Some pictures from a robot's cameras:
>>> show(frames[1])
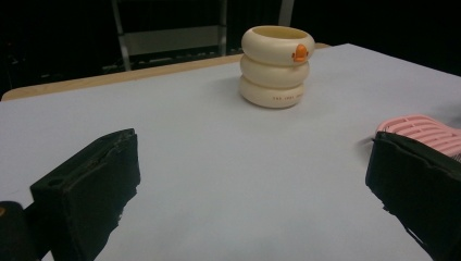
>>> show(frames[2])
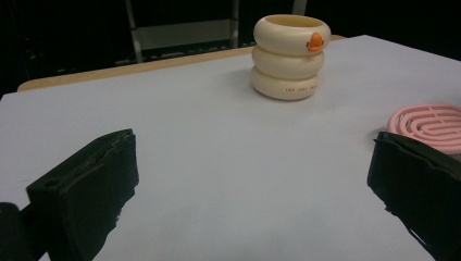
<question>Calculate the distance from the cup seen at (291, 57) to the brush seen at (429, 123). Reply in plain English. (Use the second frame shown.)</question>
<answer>The segment joining the cup seen at (291, 57) and the brush seen at (429, 123) has a length of 0.167 meters.</answer>
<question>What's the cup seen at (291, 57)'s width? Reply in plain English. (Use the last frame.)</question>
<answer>The real width of the cup seen at (291, 57) is roughly 0.096 meters.</answer>
